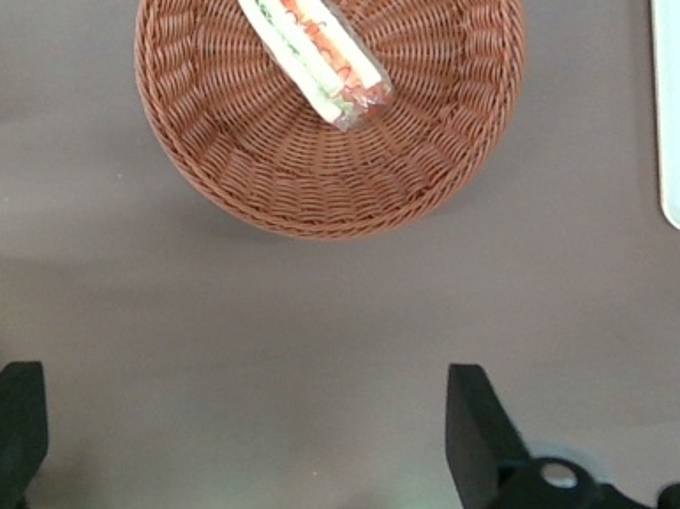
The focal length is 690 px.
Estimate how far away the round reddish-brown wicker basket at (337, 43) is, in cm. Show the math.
Actual span ≈ 28.8 cm
Endpoints: (136, 43), (522, 43)
Apparent span = 522 - 136 = 386 px
Depth = focal length × actual span / apparent span = 690 × 28.8 / 386 = 51.5 cm
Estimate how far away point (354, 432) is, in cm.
66.7
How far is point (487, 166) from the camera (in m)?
0.594
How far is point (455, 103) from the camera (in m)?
0.558
